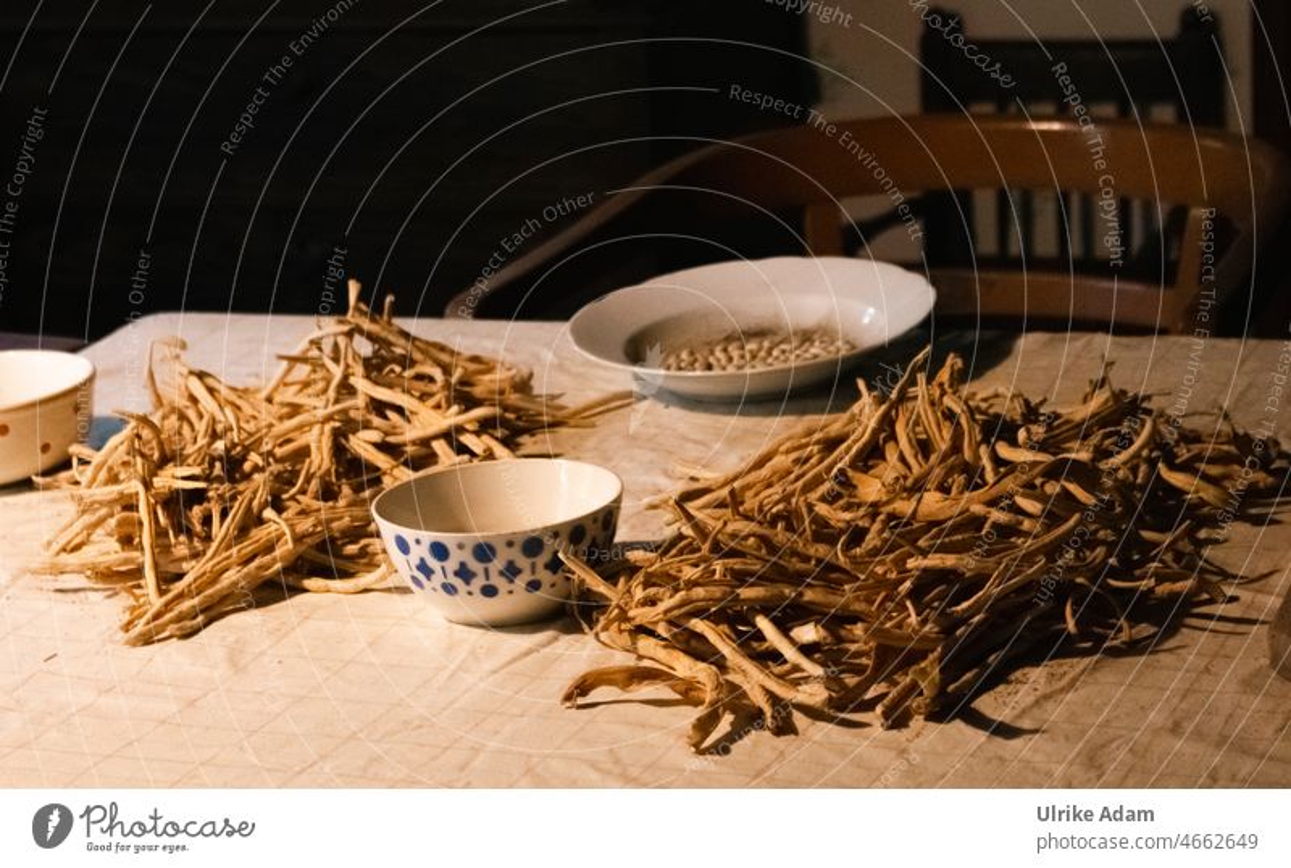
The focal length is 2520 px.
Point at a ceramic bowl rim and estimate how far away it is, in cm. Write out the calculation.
Position in the image: (507, 531)
Endpoints: (371, 512), (620, 489)
Size in the image = √((620 − 371)² + (512 − 489)²) = 250 px
True size ≈ 14.9 cm
Distance = focal length × true size / size in the image = 2520 × 14.9 / 250 = 150.2 cm
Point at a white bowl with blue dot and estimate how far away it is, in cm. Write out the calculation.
Position in the image: (499, 533)
Endpoints: (389, 555), (615, 513)
Size in the image = √((615 − 389)² + (555 − 513)²) = 230 px
True size ≈ 13.5 cm
Distance = focal length × true size / size in the image = 2520 × 13.5 / 230 = 147.9 cm
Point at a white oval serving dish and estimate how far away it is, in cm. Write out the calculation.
Position in the image: (751, 312)
Endpoints: (573, 341), (935, 296)
Size in the image = √((935 − 573)² + (341 − 296)²) = 365 px
True size ≈ 29.8 cm
Distance = focal length × true size / size in the image = 2520 × 29.8 / 365 = 205.7 cm
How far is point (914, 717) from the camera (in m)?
1.362
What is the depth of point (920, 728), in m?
1.354
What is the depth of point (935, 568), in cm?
143.2
